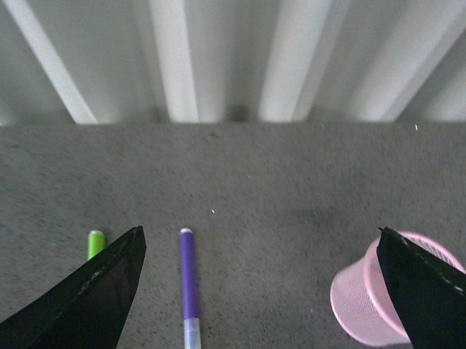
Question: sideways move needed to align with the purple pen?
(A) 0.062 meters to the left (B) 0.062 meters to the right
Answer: A

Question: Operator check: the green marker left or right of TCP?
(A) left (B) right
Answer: A

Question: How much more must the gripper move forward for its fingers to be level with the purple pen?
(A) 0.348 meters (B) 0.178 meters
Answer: B

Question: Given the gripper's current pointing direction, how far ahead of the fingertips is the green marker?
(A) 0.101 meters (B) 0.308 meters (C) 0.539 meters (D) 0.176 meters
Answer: D

